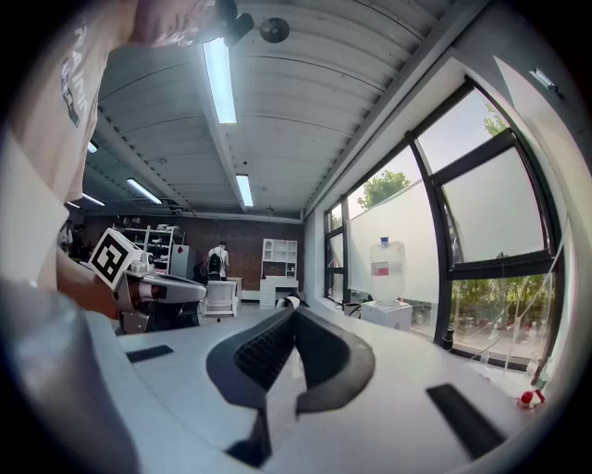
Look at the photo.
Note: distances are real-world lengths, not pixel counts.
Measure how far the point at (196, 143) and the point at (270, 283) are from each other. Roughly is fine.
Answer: about 11 feet
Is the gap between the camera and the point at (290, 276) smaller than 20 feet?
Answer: yes
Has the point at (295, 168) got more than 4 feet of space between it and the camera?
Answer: yes
